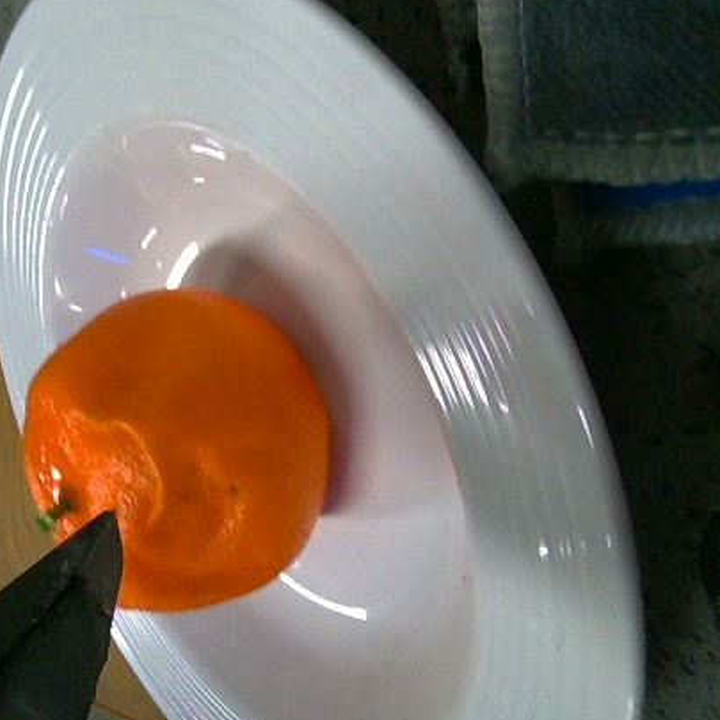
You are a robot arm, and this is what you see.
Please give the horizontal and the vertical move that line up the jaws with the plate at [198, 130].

3.7 cm to the left, 4.0 cm up

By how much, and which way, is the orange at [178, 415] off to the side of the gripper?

3.9 cm to the left

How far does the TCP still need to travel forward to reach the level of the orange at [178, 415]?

3.8 cm

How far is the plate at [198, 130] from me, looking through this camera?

14.3 cm

